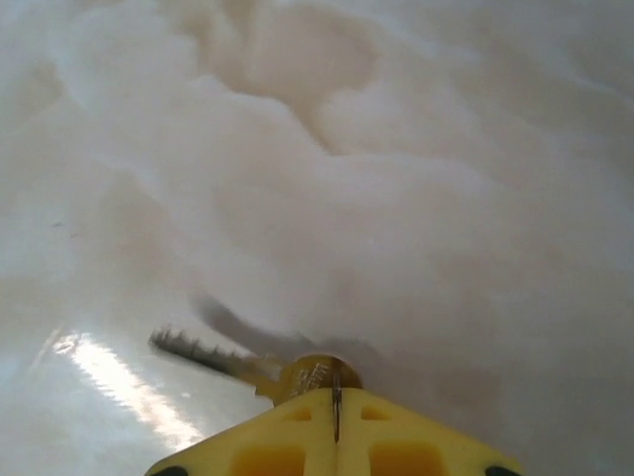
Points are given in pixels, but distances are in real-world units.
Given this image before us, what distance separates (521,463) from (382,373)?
3.2 cm

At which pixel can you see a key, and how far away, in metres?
[312,373], 0.096 metres

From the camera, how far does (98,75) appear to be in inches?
4.29

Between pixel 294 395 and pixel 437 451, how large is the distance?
0.035 meters

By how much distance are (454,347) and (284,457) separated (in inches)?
1.65

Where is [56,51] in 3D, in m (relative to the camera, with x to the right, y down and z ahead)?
(-0.060, -0.043, 0.111)

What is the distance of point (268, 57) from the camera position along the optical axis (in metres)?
0.104

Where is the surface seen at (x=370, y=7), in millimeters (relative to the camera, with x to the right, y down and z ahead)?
(12, -50, 102)

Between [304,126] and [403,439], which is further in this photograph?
[304,126]

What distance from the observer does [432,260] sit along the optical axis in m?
0.097

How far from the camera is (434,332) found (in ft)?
0.315

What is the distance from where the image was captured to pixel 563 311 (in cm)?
9.3

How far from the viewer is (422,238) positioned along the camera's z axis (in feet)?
0.320

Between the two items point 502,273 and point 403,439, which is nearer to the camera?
point 403,439

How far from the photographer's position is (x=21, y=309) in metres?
0.108

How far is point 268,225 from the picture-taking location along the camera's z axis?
102mm

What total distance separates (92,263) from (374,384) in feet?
0.218
